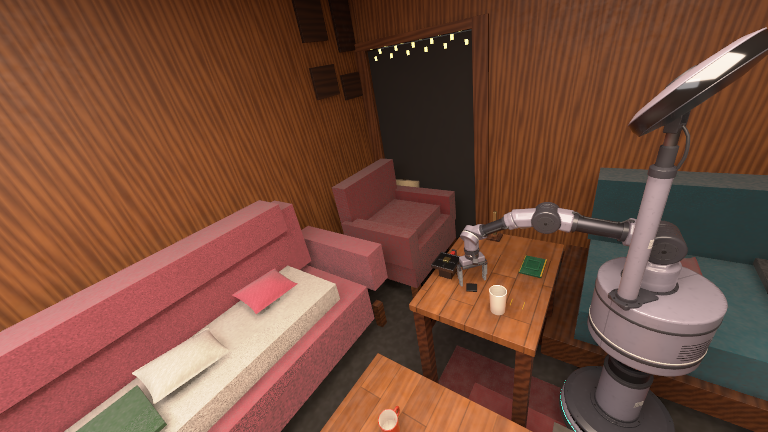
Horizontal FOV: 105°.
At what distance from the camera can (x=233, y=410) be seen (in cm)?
139.8

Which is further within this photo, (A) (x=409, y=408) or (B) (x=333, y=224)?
(B) (x=333, y=224)

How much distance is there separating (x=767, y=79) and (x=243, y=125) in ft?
9.925

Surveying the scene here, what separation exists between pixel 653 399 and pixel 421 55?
265.3 cm

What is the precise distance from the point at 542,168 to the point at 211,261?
7.958 ft

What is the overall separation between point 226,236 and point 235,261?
0.168 metres

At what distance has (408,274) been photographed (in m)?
2.334

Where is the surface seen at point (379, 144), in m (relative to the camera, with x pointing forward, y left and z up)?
(3.175, 0.048, 0.760)

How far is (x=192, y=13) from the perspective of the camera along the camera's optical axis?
1736 mm

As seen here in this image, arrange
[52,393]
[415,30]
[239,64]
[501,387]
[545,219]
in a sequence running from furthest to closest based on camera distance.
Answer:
[415,30]
[239,64]
[501,387]
[52,393]
[545,219]

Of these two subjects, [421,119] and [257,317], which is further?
[421,119]

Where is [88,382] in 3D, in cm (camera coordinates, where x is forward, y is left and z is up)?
(134.4, 133.0, -74.9)

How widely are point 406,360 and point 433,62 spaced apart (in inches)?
91.99

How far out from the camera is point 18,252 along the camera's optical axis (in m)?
1.336

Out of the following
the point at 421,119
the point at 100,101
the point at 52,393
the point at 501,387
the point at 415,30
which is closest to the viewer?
the point at 52,393

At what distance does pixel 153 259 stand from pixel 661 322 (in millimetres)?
2169

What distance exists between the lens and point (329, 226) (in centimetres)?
291.2

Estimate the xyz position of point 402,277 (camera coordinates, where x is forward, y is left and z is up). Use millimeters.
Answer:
(2393, -148, -493)

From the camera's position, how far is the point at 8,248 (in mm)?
1311

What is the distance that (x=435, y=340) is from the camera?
7.098ft

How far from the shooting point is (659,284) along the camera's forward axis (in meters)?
1.003

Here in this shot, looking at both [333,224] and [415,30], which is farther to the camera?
[333,224]

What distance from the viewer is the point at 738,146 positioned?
173.1 cm
